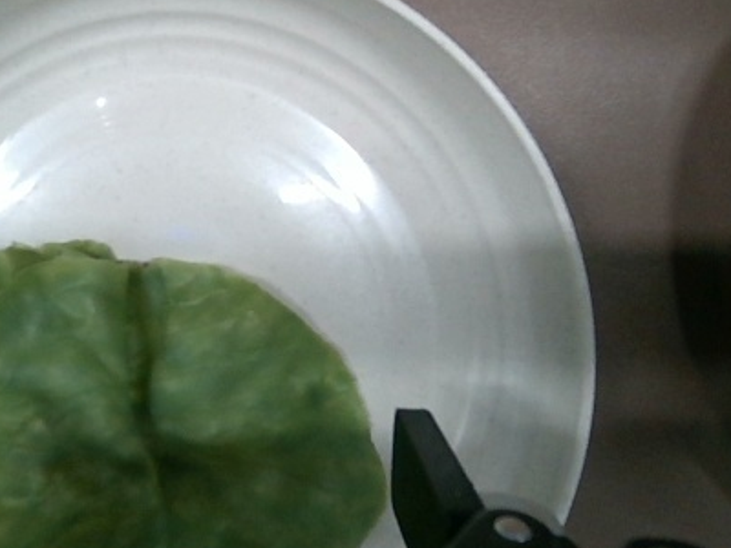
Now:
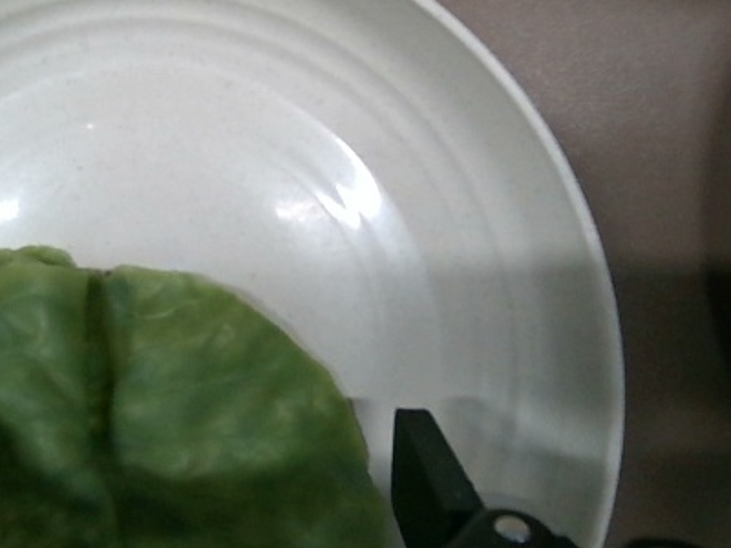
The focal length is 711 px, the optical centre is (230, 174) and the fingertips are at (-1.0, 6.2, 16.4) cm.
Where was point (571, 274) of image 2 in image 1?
[553, 271]
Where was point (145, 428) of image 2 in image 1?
[179, 400]
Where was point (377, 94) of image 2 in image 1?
[385, 107]
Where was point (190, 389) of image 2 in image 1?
[219, 367]
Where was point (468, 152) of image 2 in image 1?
[465, 161]
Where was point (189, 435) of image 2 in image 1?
[218, 406]
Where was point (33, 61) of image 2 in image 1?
[78, 73]
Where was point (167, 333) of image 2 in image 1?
[198, 318]
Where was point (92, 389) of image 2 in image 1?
[132, 366]
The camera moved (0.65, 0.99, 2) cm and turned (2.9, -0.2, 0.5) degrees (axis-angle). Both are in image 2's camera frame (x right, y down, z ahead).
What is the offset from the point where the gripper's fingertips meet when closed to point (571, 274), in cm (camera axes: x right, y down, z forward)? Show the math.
In image 1: (553, 271)
Lens distortion: small
With the camera's turn undone = (553, 271) rotated by (-2.9, 0.2, -0.5) degrees = (560, 305)
Parallax in y = 305 - 274 = 31 px
Pixels from centre = 305 - 174 = 131 px
Depth = (focal length * move down - pixels from centre * move ahead) / parallax = (711 * 0.99 - 131 * 2) / 31 = (703.89 - 262) / 31 = 441.89 / 31 = 14.3 cm
Right of the camera = (x - centre x) * depth / focal length = (571 - 230) * 14.3 / 711 = 6.9 cm
Down from the camera = (y - centre y) * depth / focal length = (274 - 174) * 14.3 / 711 = 2.0 cm
From the fingertips = (right, down, depth) - fingertips = (6.9, 2.0, 14.3) - (-1.0, 6.2, 16.4) = (7.9, -4.2, -2.1) cm
Would closing now pinch that exact spot? no
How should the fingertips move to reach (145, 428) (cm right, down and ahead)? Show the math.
In image 1: (179, 400)
Lens distortion: small
With the camera's turn undone = (179, 400) rotated by (-2.9, 0.2, -0.5) degrees = (183, 441)
Parallax in x = 183 - 145 = 38 px
Pixels from centre = 183 - 230 = -47 px
Depth = (focal length * move right - pixels from centre * move ahead) / parallax = (711 * 0.65 - (-47) * 2) / 38 = (462.15 - (-94)) / 38 = 556.15 / 38 = 14.6 cm
Right of the camera = (x - centre x) * depth / focal length = (145 - 230) * 14.6 / 711 = -1.7 cm
Down from the camera = (y - centre y) * depth / focal length = (428 - 174) * 14.6 / 711 = 5.2 cm
From the fingertips = (right, down, depth) - fingertips = (-1.7, 5.2, 14.6) - (-1.0, 6.2, 16.4) = (-0.7, -1.0, -1.8) cm
Would closing now pinch that exact spot? maybe
